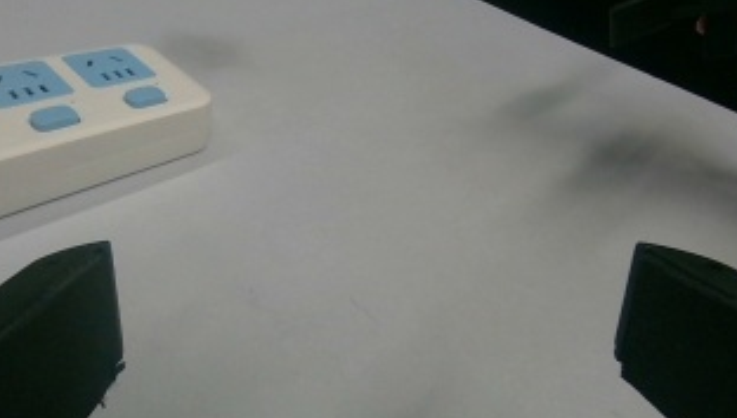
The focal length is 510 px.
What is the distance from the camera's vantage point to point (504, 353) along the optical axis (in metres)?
0.214

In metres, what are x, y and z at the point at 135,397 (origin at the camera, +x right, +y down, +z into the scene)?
(-0.075, 0.061, 0.156)

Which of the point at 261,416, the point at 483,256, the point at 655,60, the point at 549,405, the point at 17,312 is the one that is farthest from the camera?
the point at 655,60

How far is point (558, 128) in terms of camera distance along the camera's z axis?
0.393 meters

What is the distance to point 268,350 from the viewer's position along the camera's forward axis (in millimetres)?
183

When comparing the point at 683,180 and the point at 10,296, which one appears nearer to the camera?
the point at 10,296

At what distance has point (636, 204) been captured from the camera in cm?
33.8

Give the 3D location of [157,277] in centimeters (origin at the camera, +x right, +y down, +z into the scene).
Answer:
(-8.3, 2.7, 19.3)

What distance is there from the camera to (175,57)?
327 millimetres

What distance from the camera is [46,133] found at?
0.195 meters

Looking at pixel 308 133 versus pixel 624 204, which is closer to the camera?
pixel 308 133

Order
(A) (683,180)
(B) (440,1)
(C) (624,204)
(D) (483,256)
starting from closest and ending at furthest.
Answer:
(D) (483,256) → (C) (624,204) → (A) (683,180) → (B) (440,1)

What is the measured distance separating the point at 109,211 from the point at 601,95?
414 mm

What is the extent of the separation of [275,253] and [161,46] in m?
0.196

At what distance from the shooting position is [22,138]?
0.189 m

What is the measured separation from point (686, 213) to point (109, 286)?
36.3 centimetres

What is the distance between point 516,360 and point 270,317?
10.1 cm

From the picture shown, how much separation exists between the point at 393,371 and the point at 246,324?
0.190 ft

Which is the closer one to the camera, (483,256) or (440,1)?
(483,256)

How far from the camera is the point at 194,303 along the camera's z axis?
0.190 meters

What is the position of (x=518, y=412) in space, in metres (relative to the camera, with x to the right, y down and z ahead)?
(0.056, 0.076, 0.194)

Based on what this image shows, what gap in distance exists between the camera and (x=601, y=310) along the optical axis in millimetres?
252

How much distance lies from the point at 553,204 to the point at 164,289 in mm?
226
